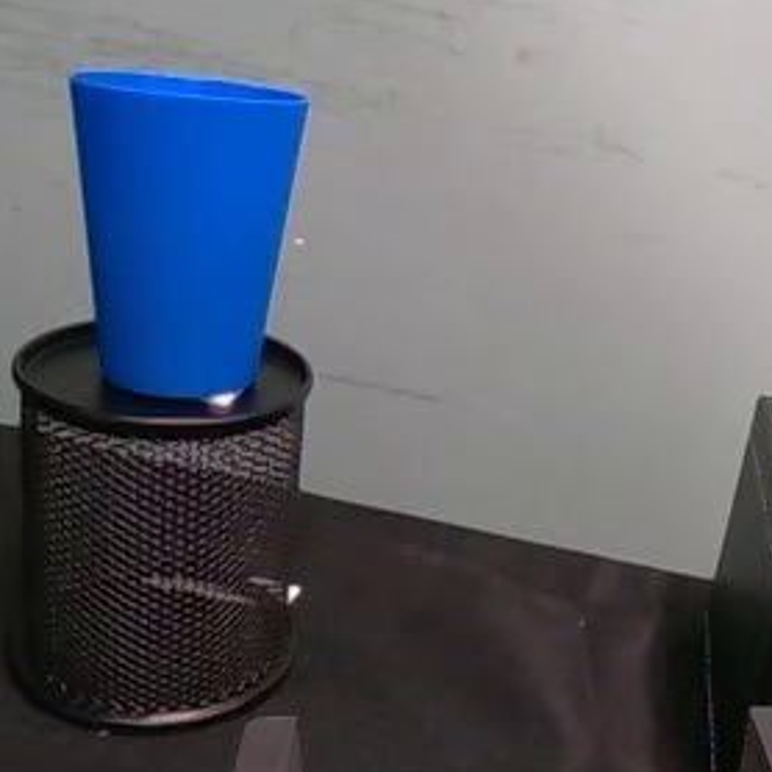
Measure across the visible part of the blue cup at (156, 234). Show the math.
Actual span ≈ 5.0 cm
Edges: (86, 227), (280, 247)
Apparent span = √((280 − 86)² + (247 − 227)²) = 195 px
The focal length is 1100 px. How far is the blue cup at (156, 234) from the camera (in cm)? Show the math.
Depth = focal length × actual span ÷ apparent span = 1100 × 5.0 ÷ 195 = 28.2 cm
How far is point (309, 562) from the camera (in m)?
0.411
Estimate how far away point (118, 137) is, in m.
0.270
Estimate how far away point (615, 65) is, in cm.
63.2
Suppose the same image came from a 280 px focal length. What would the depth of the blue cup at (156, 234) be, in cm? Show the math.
Depth = focal length × actual span ÷ apparent span = 280 × 5.0 ÷ 195 = 7.2 cm
